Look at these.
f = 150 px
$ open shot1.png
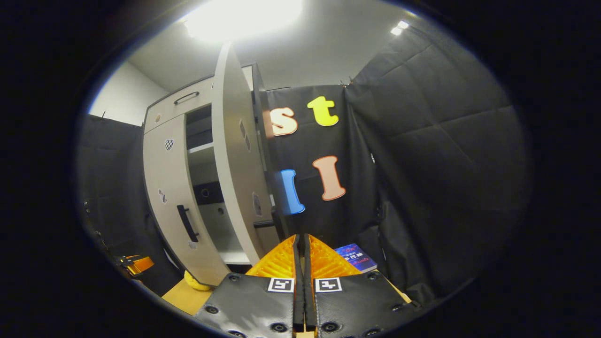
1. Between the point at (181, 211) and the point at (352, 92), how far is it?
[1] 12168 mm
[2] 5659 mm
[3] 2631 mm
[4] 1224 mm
4
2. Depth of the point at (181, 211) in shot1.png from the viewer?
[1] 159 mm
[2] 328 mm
2
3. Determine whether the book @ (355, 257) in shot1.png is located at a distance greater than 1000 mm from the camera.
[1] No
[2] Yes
1
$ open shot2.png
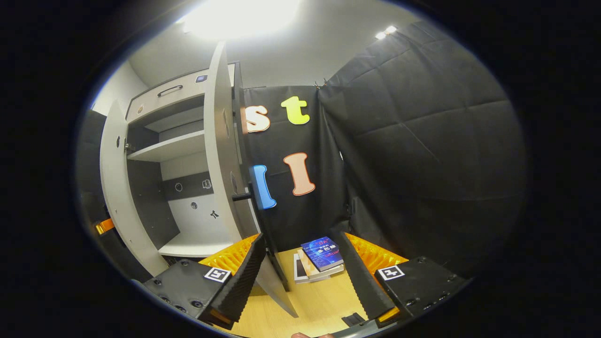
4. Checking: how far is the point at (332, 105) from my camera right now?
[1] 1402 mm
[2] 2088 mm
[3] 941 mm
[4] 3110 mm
3
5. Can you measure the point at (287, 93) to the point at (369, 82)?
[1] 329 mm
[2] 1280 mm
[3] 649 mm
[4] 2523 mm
3
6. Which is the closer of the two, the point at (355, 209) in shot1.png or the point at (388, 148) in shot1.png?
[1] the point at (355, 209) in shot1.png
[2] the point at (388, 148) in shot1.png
2
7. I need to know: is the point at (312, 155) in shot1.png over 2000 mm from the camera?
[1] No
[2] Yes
1
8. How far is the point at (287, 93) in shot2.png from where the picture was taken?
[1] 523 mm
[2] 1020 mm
2
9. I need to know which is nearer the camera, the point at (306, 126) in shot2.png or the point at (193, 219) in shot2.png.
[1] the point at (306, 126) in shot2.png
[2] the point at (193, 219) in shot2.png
2
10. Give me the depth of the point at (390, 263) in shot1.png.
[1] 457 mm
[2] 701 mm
2
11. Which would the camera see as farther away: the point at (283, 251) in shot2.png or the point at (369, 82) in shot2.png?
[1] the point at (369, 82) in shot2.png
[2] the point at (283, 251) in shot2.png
2
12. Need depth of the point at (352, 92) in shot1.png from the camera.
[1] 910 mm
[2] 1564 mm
1
